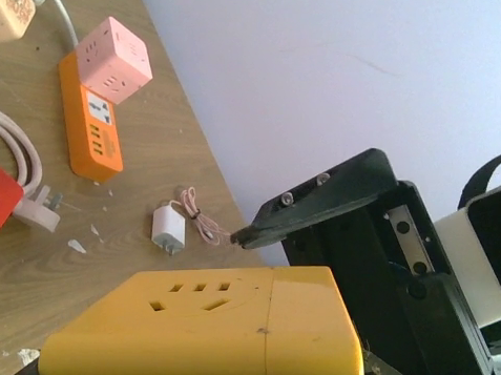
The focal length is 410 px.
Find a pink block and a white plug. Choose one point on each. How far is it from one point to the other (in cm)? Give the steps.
Pink block: at (113, 61), depth ~ 43.6 cm
White plug: at (167, 221), depth ~ 51.1 cm
Offset across the image ~ 17.6 cm
Depth offset = 51.1 - 43.6 = 7.5 cm
Total distance = sqrt(offset across the image**2 + depth offset**2) = sqrt(17.6**2 + 7.5**2) = 19.1 cm
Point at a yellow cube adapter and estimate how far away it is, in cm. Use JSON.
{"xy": [194, 373], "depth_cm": 6.8}
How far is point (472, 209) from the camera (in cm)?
17.7
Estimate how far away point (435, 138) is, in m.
0.668
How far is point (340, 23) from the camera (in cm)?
69.7
